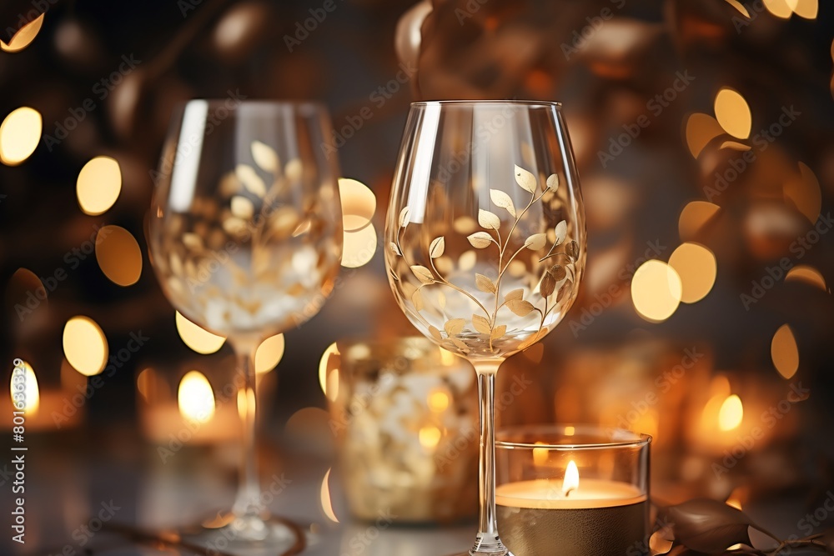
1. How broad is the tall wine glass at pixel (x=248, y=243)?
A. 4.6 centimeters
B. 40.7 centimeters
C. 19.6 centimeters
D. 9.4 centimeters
D
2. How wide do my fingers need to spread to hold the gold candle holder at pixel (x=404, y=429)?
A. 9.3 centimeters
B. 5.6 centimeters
A
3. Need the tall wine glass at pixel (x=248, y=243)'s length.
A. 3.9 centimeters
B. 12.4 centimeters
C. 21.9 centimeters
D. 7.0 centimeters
C
